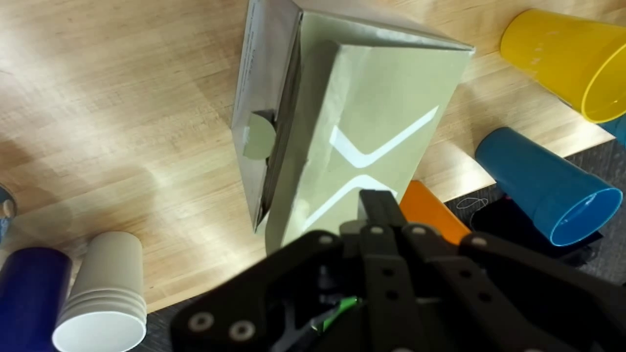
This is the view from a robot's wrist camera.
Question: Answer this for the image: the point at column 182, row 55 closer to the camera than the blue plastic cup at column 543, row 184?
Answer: yes

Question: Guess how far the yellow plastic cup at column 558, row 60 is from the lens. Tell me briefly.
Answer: Roughly 13.3 inches from the viewpoint.

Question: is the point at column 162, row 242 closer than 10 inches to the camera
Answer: no

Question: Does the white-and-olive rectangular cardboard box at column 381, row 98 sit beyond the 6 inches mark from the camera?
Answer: yes

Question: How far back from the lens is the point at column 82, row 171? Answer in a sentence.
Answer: It's 14.1 inches away.

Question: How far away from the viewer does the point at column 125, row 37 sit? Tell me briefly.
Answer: 11.8 inches, roughly.

